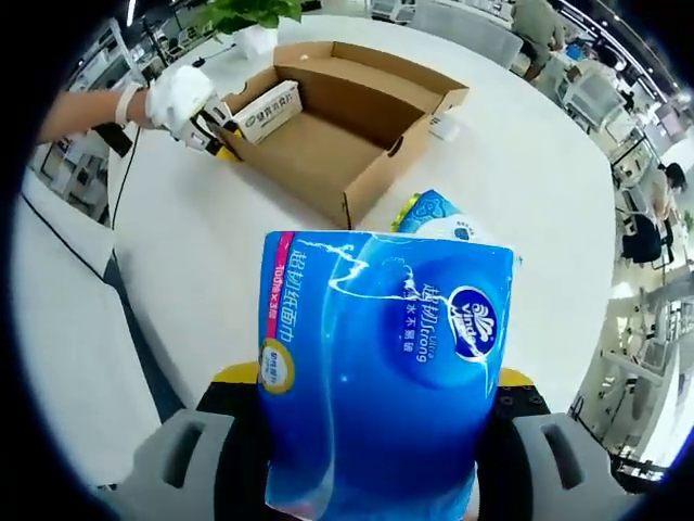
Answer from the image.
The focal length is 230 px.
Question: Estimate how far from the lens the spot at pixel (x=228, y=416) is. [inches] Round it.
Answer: 2

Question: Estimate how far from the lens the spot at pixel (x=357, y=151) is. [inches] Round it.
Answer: 12

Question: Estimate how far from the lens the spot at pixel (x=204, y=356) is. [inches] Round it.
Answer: 9

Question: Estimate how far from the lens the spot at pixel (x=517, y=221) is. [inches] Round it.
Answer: 11

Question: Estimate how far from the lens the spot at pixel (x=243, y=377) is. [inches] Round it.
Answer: 3

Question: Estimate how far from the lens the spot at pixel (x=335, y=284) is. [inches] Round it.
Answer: 3

